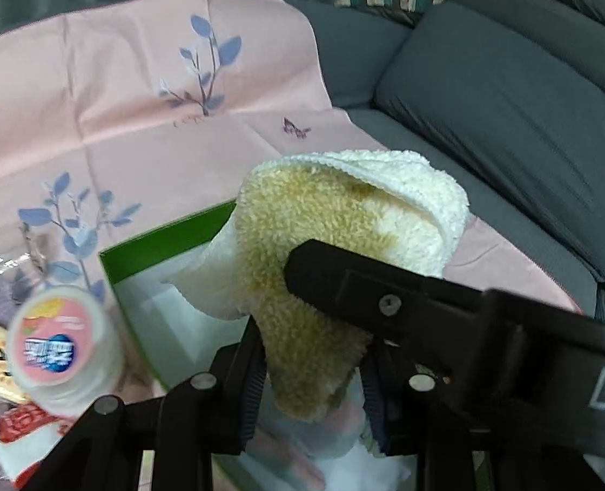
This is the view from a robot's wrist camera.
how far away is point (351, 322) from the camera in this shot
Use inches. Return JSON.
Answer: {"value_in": 3.0}
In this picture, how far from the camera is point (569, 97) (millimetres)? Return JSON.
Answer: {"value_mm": 455}
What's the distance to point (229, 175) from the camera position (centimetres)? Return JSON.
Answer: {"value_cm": 39.0}
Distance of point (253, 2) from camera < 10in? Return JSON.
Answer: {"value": false}
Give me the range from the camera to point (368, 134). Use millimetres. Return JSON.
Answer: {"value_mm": 585}
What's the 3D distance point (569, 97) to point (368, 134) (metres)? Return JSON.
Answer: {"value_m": 0.443}
